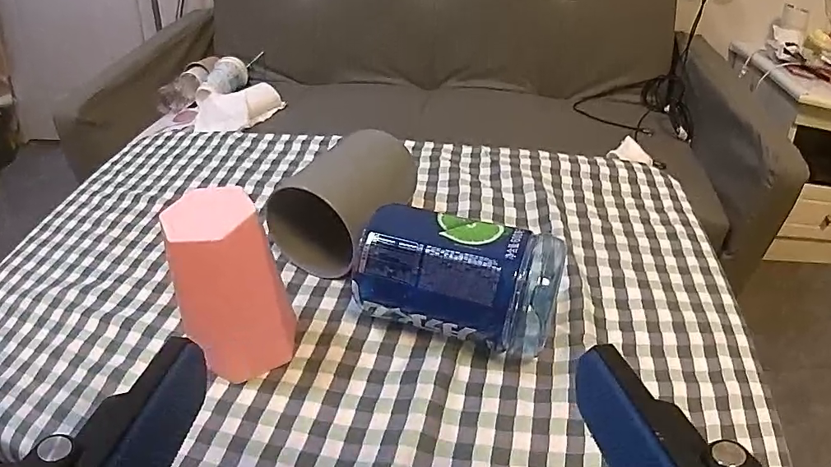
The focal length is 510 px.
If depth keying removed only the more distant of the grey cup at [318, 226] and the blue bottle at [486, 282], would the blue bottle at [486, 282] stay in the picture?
yes
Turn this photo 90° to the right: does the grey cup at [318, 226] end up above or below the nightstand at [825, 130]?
above
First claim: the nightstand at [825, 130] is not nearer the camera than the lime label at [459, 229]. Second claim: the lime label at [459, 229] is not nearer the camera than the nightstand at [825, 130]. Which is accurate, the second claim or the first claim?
the first claim
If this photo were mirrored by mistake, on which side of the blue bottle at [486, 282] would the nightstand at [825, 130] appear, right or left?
left
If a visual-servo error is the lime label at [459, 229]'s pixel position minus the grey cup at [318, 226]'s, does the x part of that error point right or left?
right
